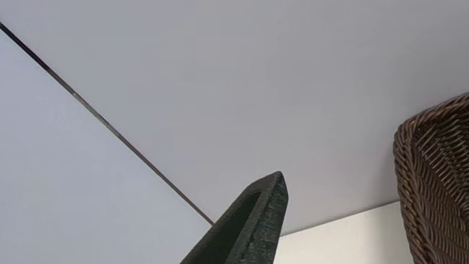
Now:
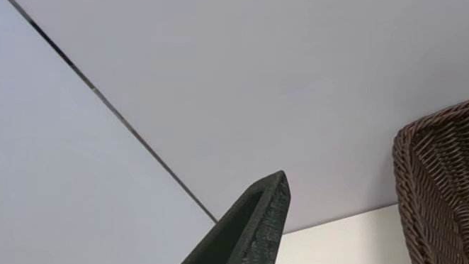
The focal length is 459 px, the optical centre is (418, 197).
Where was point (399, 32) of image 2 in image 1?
[395, 21]
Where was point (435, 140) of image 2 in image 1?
[438, 134]
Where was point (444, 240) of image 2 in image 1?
[451, 241]
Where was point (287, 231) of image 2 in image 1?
[285, 231]
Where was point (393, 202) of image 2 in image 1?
[396, 200]
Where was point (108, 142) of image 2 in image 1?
[93, 150]
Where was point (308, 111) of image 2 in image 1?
[303, 108]
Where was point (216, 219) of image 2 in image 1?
[213, 221]
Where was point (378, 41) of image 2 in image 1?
[374, 31]
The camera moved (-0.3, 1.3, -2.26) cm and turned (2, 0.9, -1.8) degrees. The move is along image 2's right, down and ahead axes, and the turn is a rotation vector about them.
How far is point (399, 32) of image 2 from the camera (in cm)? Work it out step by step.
Match in image 1: (395, 21)
Lens distortion: small
Without the rotation = (395, 21) rotated by (-2, -0.9, 1.8) degrees = (393, 38)
Shift in x = 393 - 399 = -6 px, too small to triangulate
Depth ≈ 37.7 cm
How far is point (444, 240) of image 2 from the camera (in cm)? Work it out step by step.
Match in image 1: (451, 241)
Lens distortion: small
Without the rotation = (451, 241) rotated by (-2, -0.9, 1.8) degrees = (442, 258)
Shift in y = 258 - 240 = 18 px
Pixels from centre = 258 - 197 = 61 px
Depth = (focal length × move down - pixels from centre × move ahead) / shift = (459 × 1.3 - 61 × (-2.26)) / 18 = (596.7 - (-137.86)) / 18 = 734.56 / 18 = 40.8 cm
